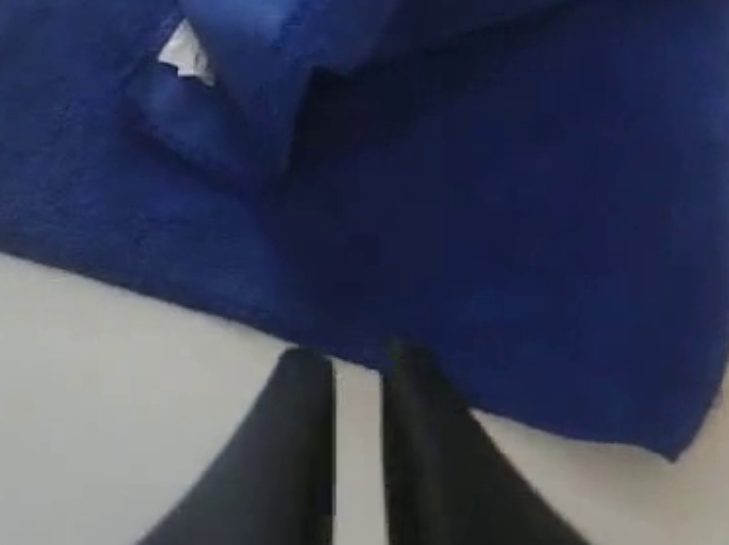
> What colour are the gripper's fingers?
Black or dark grey
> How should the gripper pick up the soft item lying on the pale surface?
Pinch a fold or edge of it gently and lift slowly so it doesn't snag or drag.
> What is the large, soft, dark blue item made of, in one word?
Fabric
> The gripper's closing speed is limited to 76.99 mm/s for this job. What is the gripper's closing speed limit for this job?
76.99 mm/s
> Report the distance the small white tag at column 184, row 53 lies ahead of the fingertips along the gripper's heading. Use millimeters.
approximately 213 mm
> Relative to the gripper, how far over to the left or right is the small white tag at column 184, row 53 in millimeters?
55 mm left
